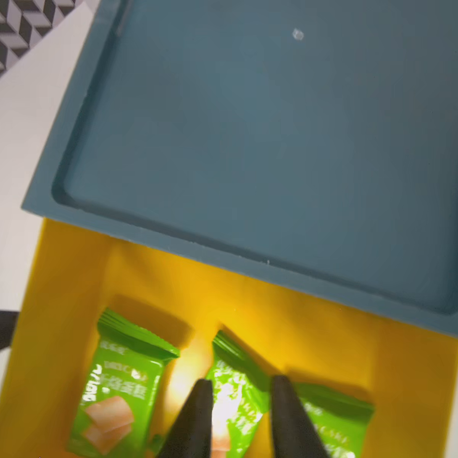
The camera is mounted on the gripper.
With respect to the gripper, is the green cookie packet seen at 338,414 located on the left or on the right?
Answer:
right
